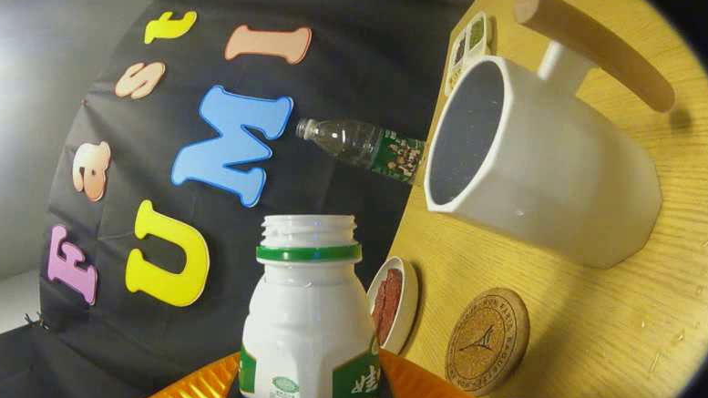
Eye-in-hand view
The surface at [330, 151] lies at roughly 33.9 centimetres from the camera.
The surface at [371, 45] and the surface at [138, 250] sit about 101.4 centimetres from each other.
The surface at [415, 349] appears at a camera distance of 26.8 centimetres.
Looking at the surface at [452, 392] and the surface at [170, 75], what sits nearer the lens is the surface at [452, 392].
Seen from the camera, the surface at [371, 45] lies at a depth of 79.7 centimetres.
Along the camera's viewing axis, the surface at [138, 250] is 74.3 centimetres out.
